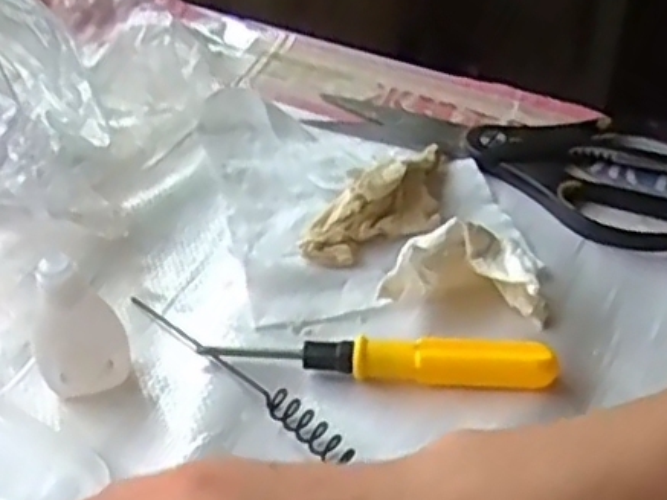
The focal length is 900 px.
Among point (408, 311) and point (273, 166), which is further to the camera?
point (273, 166)

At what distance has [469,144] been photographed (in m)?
0.483

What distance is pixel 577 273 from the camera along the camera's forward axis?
41.8cm

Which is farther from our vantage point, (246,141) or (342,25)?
(342,25)

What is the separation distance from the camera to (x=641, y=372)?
1.226 feet

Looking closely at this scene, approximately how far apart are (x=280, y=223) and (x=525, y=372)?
150 millimetres

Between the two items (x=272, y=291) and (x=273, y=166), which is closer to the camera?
(x=272, y=291)

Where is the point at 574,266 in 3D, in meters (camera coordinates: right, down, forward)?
(0.114, 0.008, 0.423)

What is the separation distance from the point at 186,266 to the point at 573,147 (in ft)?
0.707

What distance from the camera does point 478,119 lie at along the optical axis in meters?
0.518

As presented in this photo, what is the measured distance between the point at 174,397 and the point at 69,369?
4.5 cm

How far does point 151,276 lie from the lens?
1.402ft

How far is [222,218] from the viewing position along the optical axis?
17.69 inches

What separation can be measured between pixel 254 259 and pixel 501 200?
132 mm

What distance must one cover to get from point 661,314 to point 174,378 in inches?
8.51

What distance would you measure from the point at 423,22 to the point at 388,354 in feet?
5.247

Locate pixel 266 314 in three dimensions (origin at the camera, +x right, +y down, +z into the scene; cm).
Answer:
(-3.0, 2.9, 39.8)

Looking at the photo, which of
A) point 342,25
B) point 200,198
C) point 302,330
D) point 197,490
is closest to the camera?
point 197,490

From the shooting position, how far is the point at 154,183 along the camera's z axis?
491mm

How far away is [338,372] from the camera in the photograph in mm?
368

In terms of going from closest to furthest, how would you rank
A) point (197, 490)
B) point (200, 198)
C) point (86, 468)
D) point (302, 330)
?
point (197, 490)
point (86, 468)
point (302, 330)
point (200, 198)

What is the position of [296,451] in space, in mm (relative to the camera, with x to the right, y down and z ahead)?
(-14, 78, 343)

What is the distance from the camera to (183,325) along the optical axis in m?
0.401
